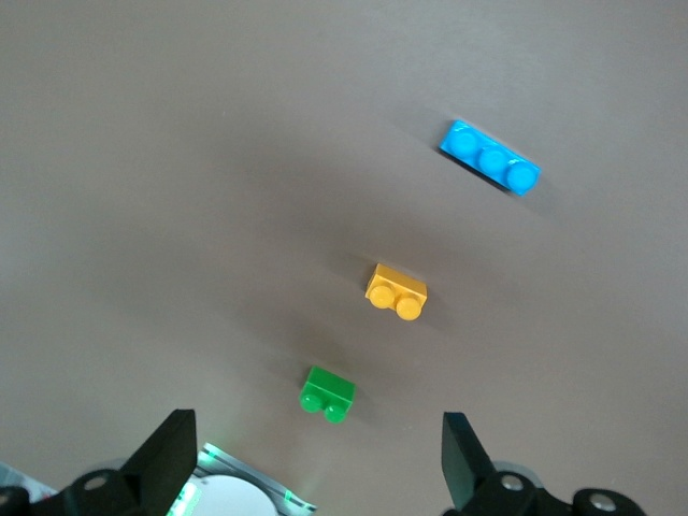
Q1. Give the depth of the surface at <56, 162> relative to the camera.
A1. Around 49.7 centimetres

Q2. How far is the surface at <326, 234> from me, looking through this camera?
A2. Around 48.7 centimetres

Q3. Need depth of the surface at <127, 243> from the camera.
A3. Around 52.4 centimetres

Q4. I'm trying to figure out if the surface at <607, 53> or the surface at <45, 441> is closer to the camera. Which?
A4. The surface at <607, 53>

